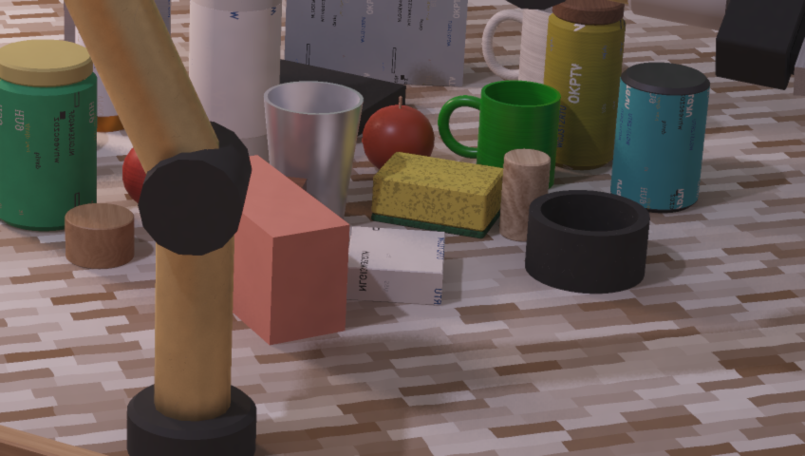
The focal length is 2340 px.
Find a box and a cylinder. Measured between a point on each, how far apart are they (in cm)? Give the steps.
Box: at (396, 266), depth: about 175.0 cm
Cylinder: at (521, 190), depth: about 185.9 cm
Offset in the image plane: about 11.5 cm
Depth offset = 185.9 - 175.0 = 10.9 cm
Straight-line distance = sqrt(offset in the image plane^2 + depth offset^2) = sqrt(11.5^2 + 10.9^2) = 15.8 cm
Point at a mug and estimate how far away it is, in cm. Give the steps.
Position in the image: (508, 122)
Opposite edges: (446, 102), (556, 140)
Apparent size = sqrt((556 - 446)^2 + (140 - 102)^2) = 116 px
Physical size: about 10.0 cm
Distance = focal length * physical size / apparent size = 2340 * 10.0 / 116 = 201.7 cm
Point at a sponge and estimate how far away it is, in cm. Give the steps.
Position in the image: (438, 195)
Opposite edges: (373, 184), (500, 204)
Apparent size = sqrt((500 - 373)^2 + (204 - 184)^2) = 129 px
Physical size: about 10.5 cm
Distance = focal length * physical size / apparent size = 2340 * 10.5 / 129 = 190.5 cm
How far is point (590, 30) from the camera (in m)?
1.98
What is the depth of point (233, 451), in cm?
148.8
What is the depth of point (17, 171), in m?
1.82
